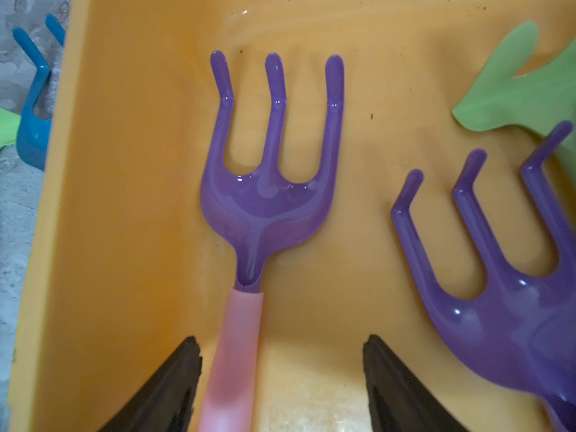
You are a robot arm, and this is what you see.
The scene depth at the purple rake seen at (270, 195) is 11.9 cm.
The pale green rake seen at (550, 93) is at a depth of 11.3 cm.
From the look of it, the point at (452, 49) is 12.9 cm from the camera.
Weighing the point at (200, 183) against the point at (375, 392) for camera distance, the nearer is the point at (375, 392).
Measured from the camera, the closer of the point at (508, 29) and the point at (448, 328) is the point at (448, 328).
The camera sees the point at (60, 216) at a depth of 6.6 cm.
The depth of the point at (407, 217) is 11.5 cm.
